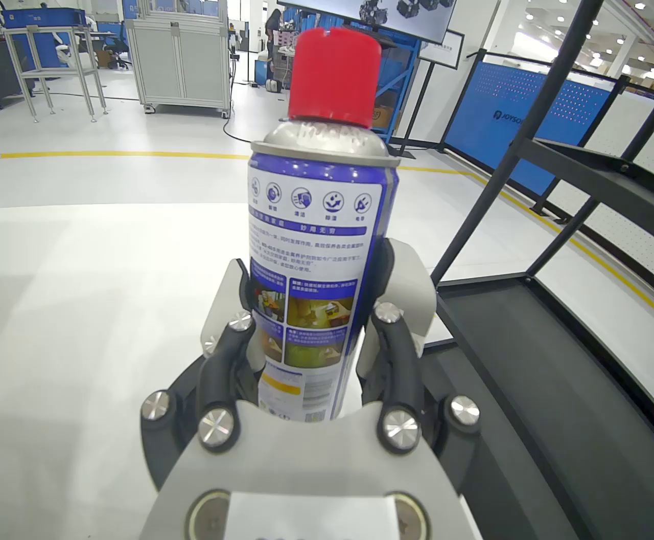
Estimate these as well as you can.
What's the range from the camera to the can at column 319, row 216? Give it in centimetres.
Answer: Approx. 8.0cm
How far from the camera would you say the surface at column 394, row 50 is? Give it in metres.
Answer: Approx. 2.163m
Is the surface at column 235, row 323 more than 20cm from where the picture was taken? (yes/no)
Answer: No
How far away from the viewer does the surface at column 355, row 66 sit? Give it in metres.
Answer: Approx. 0.078m
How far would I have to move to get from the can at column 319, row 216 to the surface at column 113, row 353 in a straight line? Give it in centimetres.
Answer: Approx. 20.3cm
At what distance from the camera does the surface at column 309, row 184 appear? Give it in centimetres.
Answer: Approx. 7.6cm
